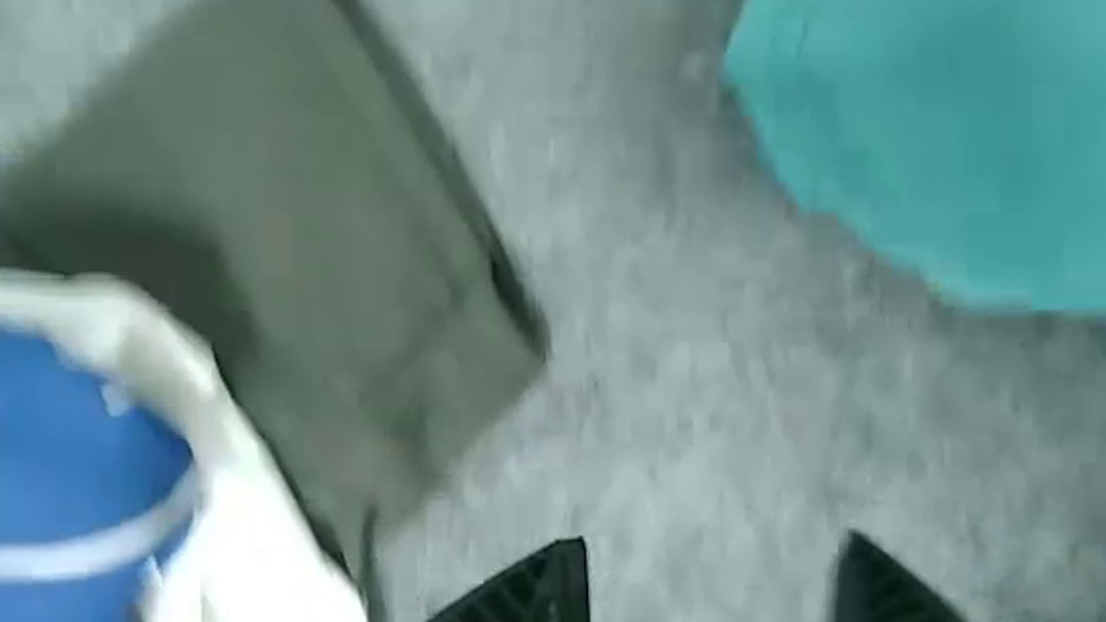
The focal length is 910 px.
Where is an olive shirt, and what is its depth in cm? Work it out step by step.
Location: (264, 308)
Opposite edges: (123, 63), (503, 411)
Span in pixels = √((503 - 123)² + (411 - 63)²) = 515 px
Real span ≈ 10.4 cm
Depth = focal length × real span / span in pixels = 910 × 10.4 / 515 = 18.4 cm
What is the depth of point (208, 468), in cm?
19.8
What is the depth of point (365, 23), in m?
0.181
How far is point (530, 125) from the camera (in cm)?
18.6
